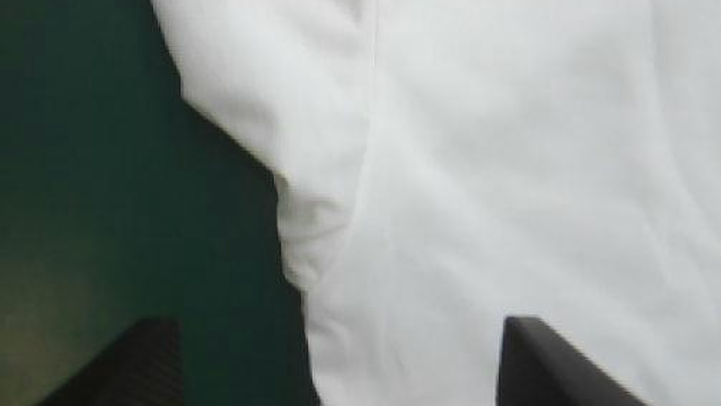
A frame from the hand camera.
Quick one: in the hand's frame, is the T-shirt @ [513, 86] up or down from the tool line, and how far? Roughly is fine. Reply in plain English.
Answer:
Moving 18mm up aligns it.
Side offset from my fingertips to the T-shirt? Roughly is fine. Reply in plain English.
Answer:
My estimate is 57mm right.
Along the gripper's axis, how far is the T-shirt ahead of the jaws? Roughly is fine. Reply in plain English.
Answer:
Around 128mm forward.
